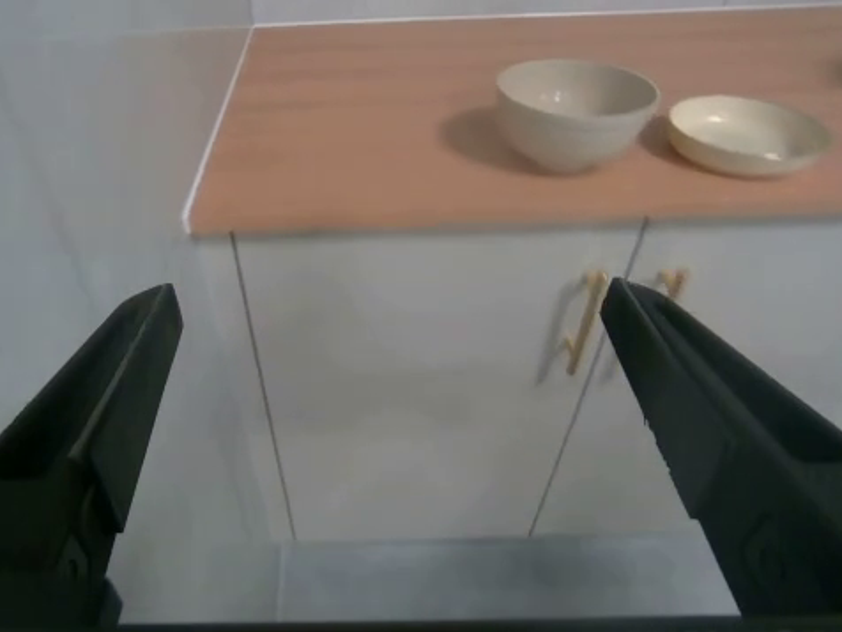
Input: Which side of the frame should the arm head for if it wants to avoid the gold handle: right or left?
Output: left
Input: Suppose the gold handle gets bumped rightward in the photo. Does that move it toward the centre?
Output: no
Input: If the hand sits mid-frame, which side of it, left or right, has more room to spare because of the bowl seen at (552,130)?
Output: left
